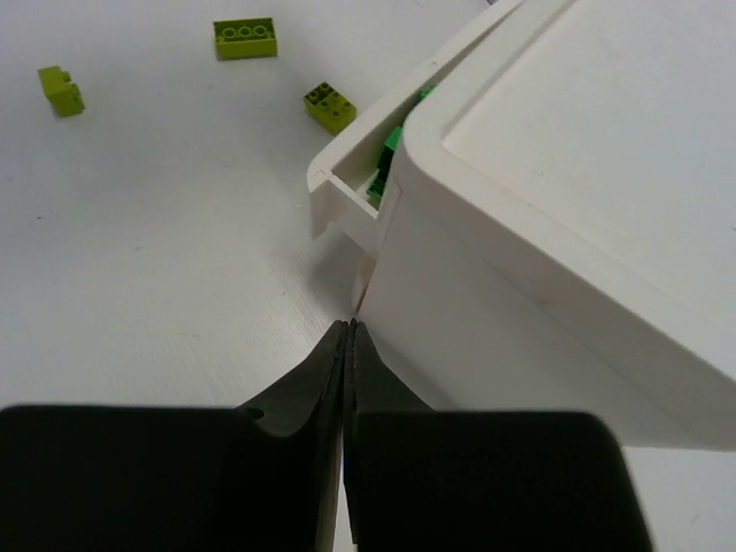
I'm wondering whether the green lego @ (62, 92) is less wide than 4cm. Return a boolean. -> True
